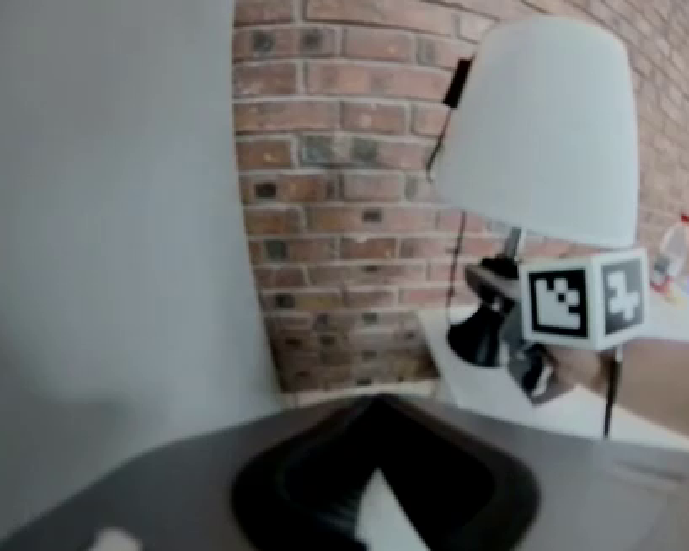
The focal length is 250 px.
Need depth of pixel (427,320) from the camera. Use m.
0.367 m.
At which pixel can you see the lamp, and how far away, in m?
(541,135), 0.129 m
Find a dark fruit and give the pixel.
Dark fruit not found.
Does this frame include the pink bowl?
No.
